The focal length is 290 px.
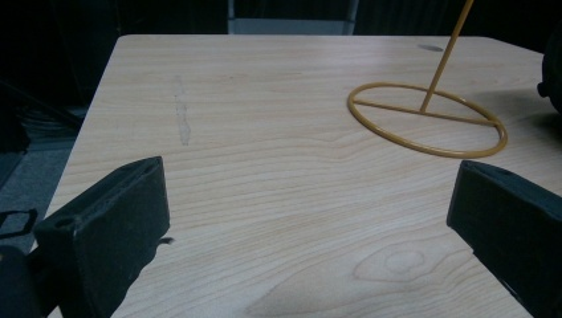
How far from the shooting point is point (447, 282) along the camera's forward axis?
149mm

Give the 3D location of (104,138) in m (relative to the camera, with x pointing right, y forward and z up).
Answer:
(-0.142, 0.229, 0.017)

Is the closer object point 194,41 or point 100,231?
point 100,231

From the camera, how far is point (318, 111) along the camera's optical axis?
0.30 meters

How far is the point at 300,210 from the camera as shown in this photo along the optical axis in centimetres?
18.3

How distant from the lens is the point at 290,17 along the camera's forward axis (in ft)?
5.79

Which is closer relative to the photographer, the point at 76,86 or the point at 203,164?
the point at 203,164

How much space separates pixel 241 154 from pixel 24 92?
1.27 meters

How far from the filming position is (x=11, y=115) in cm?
107.2

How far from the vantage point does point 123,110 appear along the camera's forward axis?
0.27 meters

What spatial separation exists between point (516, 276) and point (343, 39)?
1.840 feet

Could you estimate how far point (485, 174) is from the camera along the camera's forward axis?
0.08m

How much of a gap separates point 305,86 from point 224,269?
0.26 metres

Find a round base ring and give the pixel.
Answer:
(427, 121)

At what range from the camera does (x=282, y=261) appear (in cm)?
15.2

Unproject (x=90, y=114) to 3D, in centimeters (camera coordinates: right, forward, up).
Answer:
(-17.2, 25.8, 4.1)

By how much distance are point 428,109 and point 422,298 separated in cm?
24.0

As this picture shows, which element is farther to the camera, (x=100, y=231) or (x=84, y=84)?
(x=84, y=84)
